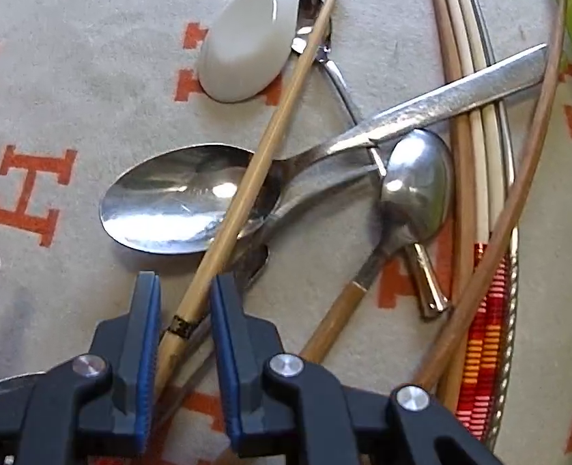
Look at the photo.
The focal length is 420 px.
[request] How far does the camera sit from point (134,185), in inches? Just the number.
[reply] 5.4
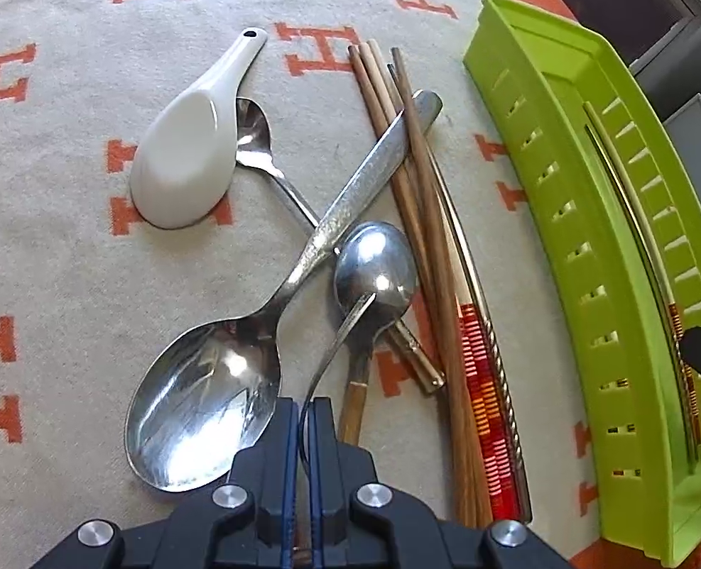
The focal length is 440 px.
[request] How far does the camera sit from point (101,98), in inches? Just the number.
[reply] 6.3
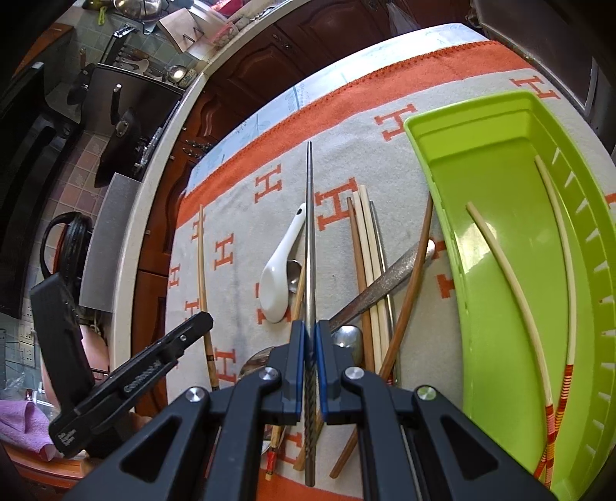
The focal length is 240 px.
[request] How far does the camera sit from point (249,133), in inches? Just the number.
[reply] 14.6
